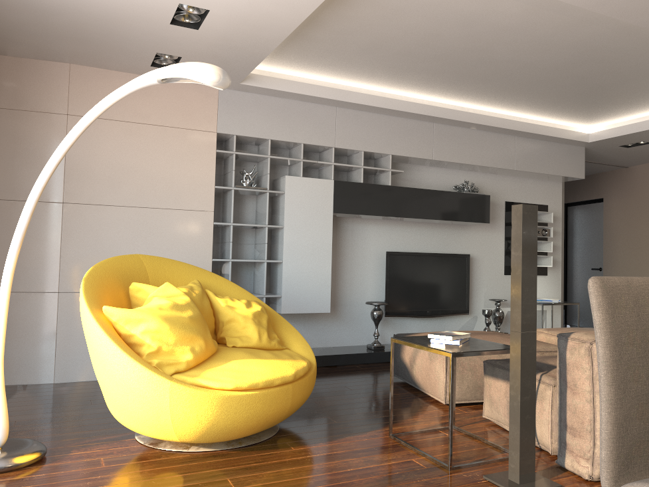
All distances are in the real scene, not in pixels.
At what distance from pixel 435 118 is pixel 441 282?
70.8 inches

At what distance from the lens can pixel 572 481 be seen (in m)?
2.62

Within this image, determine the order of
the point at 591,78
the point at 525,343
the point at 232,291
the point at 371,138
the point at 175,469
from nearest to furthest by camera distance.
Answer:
1. the point at 525,343
2. the point at 175,469
3. the point at 232,291
4. the point at 591,78
5. the point at 371,138

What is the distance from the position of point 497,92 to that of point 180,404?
428 centimetres

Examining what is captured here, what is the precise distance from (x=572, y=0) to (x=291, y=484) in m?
2.95

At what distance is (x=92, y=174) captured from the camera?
4.86 meters

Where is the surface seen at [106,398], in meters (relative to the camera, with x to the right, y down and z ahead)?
(-1.06, 0.76, 2.99)

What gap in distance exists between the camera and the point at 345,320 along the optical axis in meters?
6.13

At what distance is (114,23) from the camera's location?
394cm

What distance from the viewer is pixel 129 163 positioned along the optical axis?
4.97m

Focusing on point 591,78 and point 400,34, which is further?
point 591,78

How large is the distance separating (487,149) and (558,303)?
200cm

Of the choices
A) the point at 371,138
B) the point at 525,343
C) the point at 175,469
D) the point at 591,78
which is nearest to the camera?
the point at 525,343

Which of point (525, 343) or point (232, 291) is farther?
point (232, 291)

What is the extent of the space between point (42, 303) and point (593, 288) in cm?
434

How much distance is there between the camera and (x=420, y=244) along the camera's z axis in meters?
6.50

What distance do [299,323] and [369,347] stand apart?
2.44ft

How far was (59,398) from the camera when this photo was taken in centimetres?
426

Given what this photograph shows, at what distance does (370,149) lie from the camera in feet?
19.2

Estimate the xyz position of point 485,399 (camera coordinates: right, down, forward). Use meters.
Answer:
(1.00, 0.97, 3.58)

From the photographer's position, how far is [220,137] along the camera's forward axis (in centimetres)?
545

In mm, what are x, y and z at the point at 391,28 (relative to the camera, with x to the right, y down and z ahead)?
(489, -1561, 4201)

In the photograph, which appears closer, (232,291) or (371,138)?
(232,291)
